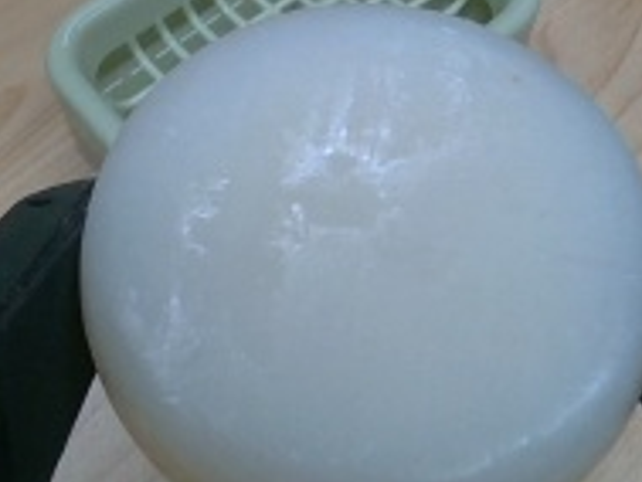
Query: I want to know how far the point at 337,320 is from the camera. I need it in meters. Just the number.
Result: 0.063
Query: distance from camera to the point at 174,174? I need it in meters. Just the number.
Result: 0.068
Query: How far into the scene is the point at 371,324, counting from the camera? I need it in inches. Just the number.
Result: 2.5
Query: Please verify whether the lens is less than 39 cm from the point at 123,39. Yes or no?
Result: yes
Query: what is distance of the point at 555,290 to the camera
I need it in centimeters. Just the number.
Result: 6.6
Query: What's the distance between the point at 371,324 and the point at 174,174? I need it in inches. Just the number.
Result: 0.9
